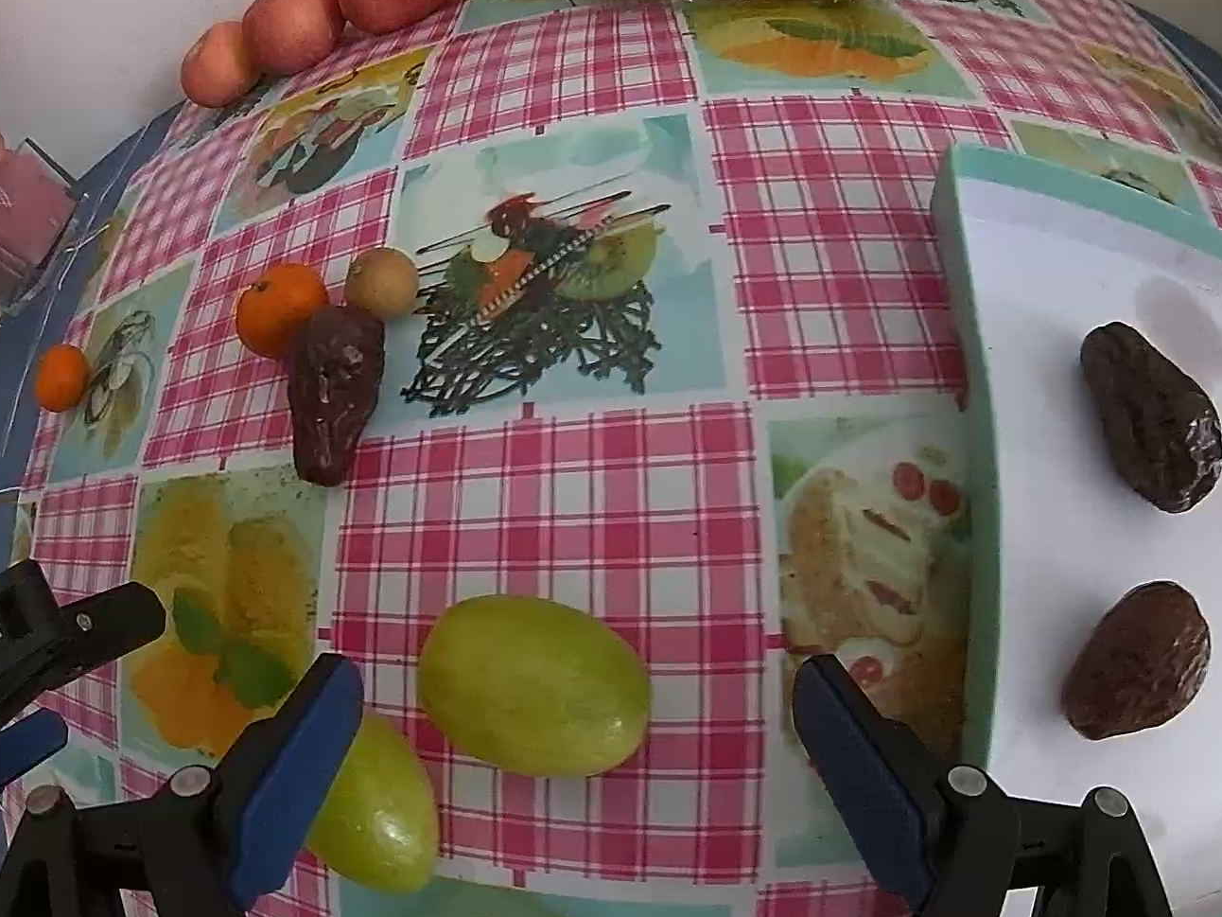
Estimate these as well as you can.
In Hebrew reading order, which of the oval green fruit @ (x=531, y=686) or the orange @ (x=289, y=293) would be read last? the orange
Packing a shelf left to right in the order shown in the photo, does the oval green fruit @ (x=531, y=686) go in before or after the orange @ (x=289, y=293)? after
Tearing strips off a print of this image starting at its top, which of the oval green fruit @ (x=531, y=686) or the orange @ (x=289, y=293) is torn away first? the orange
